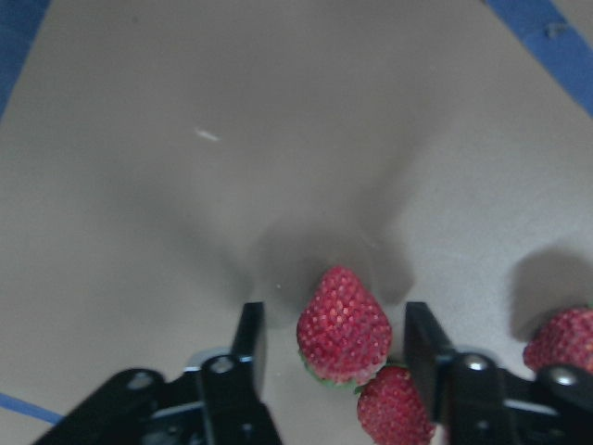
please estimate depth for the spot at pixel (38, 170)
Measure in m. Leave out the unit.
0.124

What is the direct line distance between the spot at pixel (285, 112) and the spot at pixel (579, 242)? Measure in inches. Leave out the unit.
4.0

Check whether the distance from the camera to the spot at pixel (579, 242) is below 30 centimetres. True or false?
true

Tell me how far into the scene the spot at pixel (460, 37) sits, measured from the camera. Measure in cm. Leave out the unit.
10.4

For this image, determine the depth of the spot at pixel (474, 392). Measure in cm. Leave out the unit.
9.6

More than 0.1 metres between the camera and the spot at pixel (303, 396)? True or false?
true

